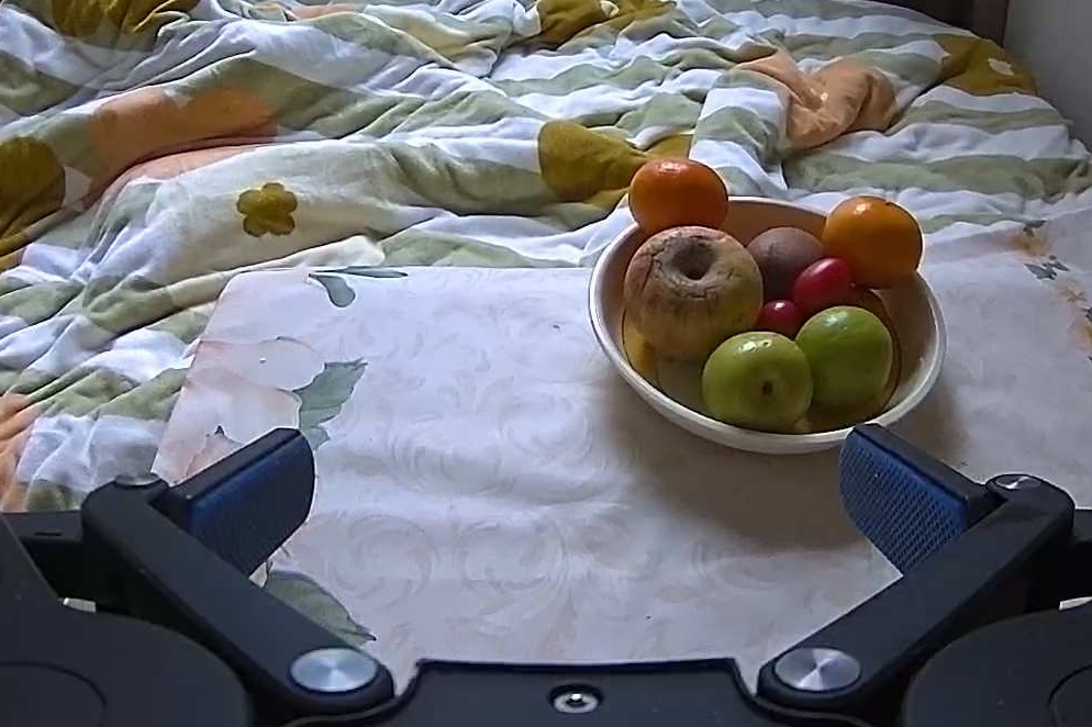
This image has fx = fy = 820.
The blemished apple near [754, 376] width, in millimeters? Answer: Maybe 53 mm.
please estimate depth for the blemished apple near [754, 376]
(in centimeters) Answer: It's 36.6 cm away.
